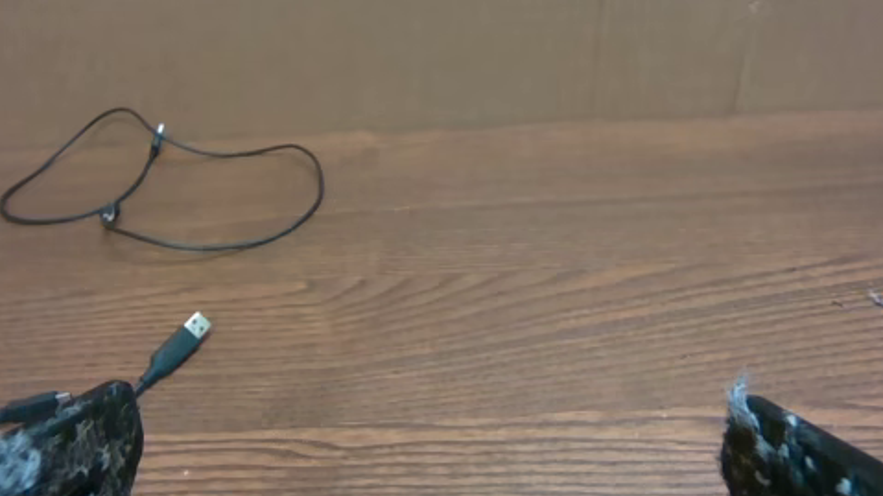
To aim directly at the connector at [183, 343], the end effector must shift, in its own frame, down.
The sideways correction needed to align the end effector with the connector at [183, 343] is 0.148 m to the left.
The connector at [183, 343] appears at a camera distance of 0.343 m.
